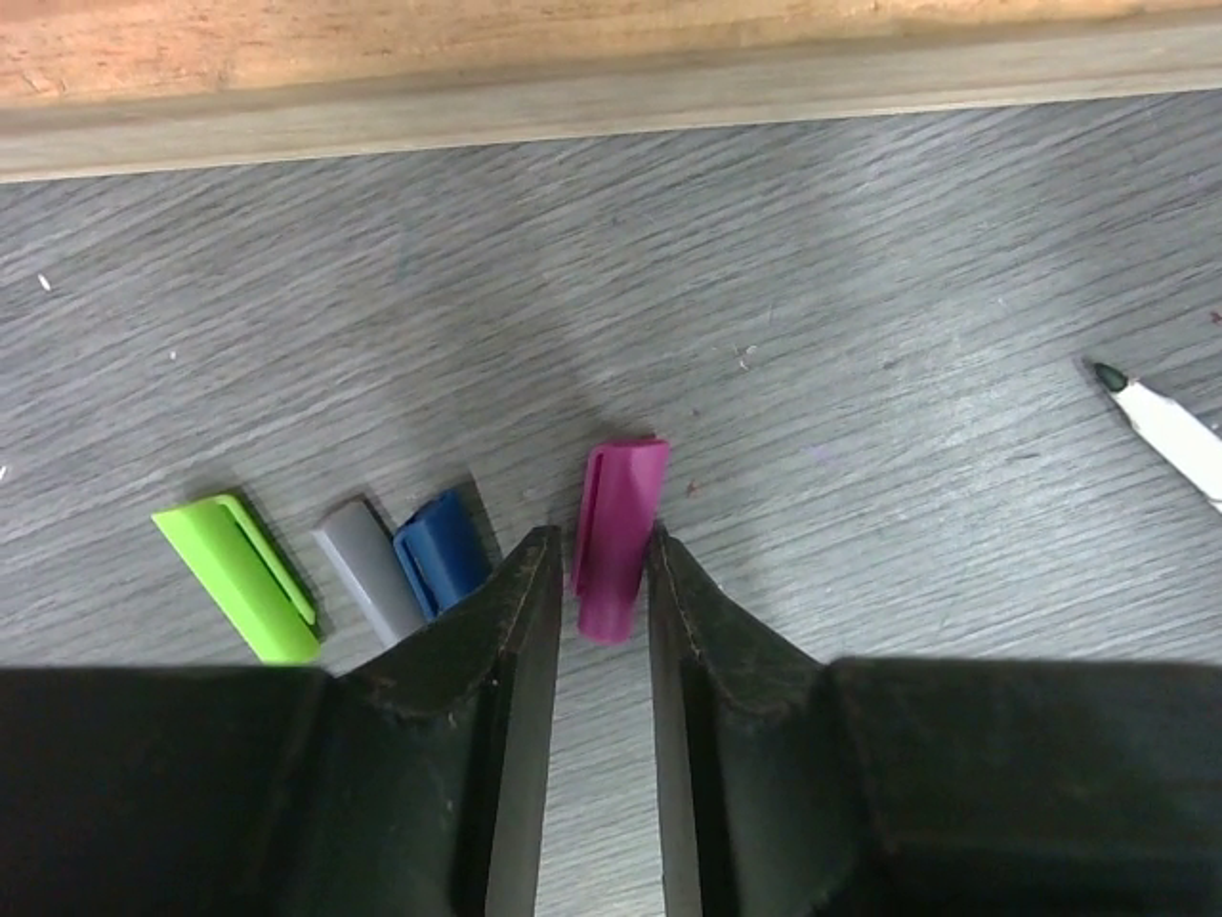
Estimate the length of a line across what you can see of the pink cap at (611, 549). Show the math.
Real size ~ 4.1 cm
Opposite edges: (595, 640), (631, 437)
Apparent size = sqrt((631 - 595)**2 + (640 - 437)**2) = 206 px
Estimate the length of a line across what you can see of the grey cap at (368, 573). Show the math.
Real size ~ 1.1 cm
Opposite edges: (347, 587), (396, 555)
Apparent size = sqrt((396 - 347)**2 + (587 - 555)**2) = 59 px
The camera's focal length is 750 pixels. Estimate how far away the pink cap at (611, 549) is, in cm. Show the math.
Distance = focal length * real size / apparent size = 750 * 4.1 / 206 = 14.9 cm
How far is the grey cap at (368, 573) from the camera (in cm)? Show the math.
Distance = focal length * real size / apparent size = 750 * 1.1 / 59 = 14.0 cm
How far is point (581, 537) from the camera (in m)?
0.147
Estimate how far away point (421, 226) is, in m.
0.139
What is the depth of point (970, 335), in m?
0.138
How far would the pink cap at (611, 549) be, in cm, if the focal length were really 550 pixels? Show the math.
Distance = focal length * real size / apparent size = 550 * 4.1 / 206 = 10.9 cm
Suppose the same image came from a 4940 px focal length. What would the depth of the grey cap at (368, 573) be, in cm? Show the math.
Distance = focal length * real size / apparent size = 4940 * 1.1 / 59 = 92.1 cm
